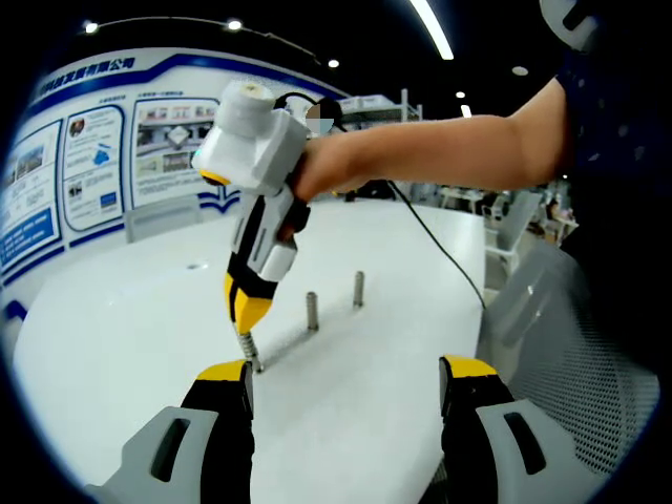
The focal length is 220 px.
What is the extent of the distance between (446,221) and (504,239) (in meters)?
0.45

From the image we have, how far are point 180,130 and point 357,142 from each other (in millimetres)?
2260

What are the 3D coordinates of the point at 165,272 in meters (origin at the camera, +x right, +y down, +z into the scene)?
(-0.437, 0.035, 0.428)

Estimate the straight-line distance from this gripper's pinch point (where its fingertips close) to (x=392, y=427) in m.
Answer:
0.12

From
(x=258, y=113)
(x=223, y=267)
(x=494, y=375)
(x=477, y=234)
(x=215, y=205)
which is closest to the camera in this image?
(x=494, y=375)

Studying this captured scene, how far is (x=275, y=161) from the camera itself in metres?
0.13

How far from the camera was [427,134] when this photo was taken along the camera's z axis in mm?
156

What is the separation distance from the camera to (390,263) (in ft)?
1.75

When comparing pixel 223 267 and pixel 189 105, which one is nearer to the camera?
pixel 223 267

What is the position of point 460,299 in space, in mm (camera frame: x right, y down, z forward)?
(224, 77, 370)

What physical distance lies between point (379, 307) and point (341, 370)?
0.482ft

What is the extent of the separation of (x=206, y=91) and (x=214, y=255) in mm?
2140

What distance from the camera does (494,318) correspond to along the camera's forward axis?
0.953ft

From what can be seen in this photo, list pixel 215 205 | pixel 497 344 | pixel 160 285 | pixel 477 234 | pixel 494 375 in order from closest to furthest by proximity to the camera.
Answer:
pixel 494 375
pixel 497 344
pixel 160 285
pixel 477 234
pixel 215 205

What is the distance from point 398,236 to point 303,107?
2.74m

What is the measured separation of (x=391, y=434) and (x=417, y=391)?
6.1cm

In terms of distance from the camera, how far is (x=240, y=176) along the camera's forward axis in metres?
0.13

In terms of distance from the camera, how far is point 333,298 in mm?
374

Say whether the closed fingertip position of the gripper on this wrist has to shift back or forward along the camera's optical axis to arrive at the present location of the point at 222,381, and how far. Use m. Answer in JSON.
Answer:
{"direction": "back", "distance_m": 0.042}

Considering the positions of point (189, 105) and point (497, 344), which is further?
point (189, 105)

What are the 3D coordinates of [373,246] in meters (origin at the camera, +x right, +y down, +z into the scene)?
(0.095, -0.036, 0.647)

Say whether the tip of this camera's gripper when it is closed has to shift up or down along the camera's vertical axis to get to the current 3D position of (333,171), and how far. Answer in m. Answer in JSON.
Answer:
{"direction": "up", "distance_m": 0.125}

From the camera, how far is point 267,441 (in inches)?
5.44

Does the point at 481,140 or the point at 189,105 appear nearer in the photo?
the point at 481,140

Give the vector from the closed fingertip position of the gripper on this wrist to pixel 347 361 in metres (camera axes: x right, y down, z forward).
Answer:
(0.004, 0.063, 0.127)

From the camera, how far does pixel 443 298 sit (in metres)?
0.38

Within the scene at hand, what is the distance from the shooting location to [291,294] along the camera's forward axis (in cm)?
38.1
